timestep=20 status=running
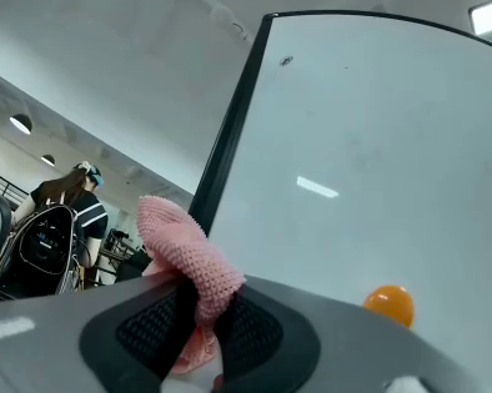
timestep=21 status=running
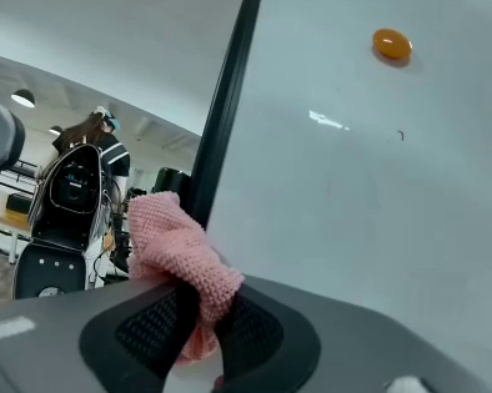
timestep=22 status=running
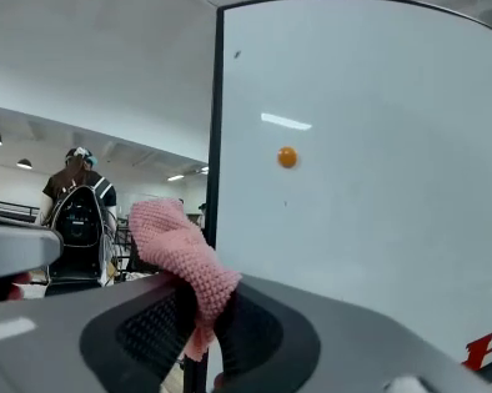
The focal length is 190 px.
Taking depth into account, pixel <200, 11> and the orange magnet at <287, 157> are 2.7 m apart.
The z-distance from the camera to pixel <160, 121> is 2.6 m.
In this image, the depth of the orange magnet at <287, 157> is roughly 0.3 m.
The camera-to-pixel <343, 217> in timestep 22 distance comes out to 0.3 m.
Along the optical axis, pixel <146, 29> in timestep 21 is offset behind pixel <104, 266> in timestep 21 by 1.0 m.
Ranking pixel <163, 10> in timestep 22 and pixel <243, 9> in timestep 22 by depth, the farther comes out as pixel <163, 10> in timestep 22.
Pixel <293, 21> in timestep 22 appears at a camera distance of 0.3 m.
